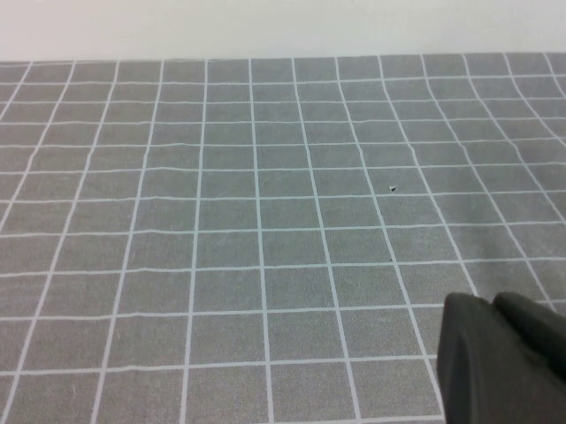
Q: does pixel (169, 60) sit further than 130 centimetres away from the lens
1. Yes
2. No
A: 2
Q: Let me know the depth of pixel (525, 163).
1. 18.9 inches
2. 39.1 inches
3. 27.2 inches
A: 1
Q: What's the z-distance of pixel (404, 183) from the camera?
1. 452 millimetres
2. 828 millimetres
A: 1
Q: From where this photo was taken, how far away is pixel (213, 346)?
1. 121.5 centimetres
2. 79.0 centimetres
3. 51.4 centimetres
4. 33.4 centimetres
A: 4
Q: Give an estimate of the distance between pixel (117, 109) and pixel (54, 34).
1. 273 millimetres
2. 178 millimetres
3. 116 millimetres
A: 3
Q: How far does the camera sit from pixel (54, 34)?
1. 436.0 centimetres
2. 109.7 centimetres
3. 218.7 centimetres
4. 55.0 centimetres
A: 4
